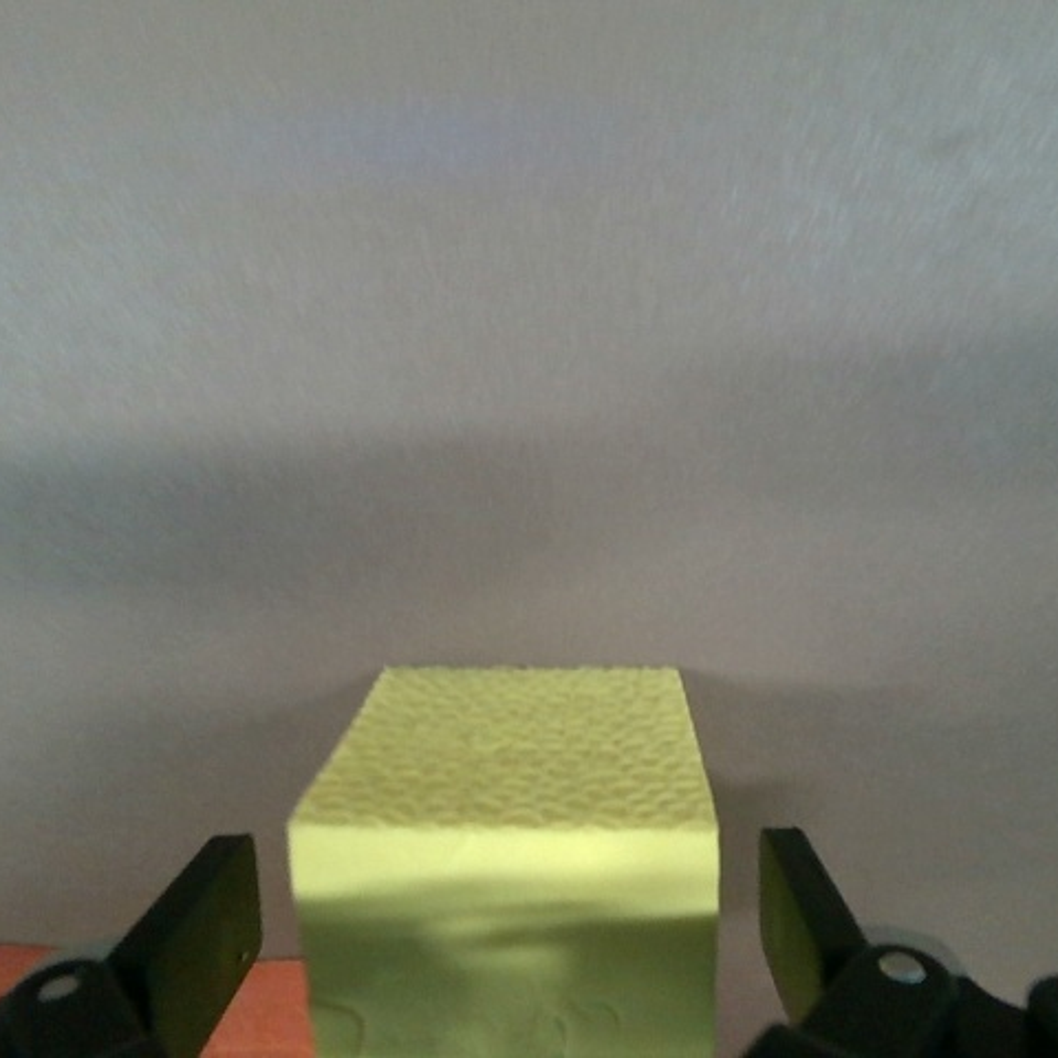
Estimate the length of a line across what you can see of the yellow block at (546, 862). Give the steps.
True size ≈ 5.8 cm
Edge pixels: (292, 862), (717, 862)
Size in the image = 717 - 292 = 425 px
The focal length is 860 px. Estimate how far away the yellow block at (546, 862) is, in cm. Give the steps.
Depth = focal length * true size / size in the image = 860 * 5.8 / 425 = 11.7 cm
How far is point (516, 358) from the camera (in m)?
0.160
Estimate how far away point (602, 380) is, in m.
0.160
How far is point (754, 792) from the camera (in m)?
0.178
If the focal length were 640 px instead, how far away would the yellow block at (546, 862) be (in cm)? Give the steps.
Depth = focal length * true size / size in the image = 640 * 5.8 / 425 = 8.7 cm
